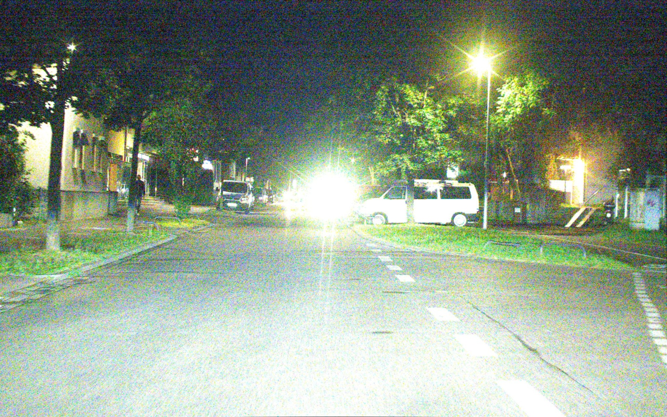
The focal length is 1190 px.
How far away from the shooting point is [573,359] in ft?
35.6

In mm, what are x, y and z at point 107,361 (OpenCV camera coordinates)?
(-1939, 1359, 10330)

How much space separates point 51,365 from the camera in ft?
32.8

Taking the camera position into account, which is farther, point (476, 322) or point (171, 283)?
point (171, 283)

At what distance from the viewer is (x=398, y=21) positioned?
47.6m

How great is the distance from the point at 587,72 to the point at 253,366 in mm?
34367

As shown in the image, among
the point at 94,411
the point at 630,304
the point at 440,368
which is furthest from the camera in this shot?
the point at 630,304

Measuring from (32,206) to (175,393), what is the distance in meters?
33.7

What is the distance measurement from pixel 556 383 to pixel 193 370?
9.70 feet

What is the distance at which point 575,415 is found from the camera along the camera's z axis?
323 inches

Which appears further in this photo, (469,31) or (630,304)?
(469,31)

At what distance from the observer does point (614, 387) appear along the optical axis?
930 cm

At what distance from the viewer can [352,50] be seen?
45026 mm

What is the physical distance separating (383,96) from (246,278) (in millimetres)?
27112

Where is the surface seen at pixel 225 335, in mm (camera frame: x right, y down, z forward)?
(-1090, 1347, 12313)

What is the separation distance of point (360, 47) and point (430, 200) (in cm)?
690

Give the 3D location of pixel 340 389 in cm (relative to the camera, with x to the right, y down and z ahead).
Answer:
(7, 140, 906)

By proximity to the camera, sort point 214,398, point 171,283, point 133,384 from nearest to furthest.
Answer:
point 214,398, point 133,384, point 171,283

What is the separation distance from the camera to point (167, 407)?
826 centimetres

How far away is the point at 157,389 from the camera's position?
898 cm

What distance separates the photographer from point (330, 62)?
4812 centimetres

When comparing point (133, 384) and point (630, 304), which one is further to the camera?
point (630, 304)

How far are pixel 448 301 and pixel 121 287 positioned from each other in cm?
507
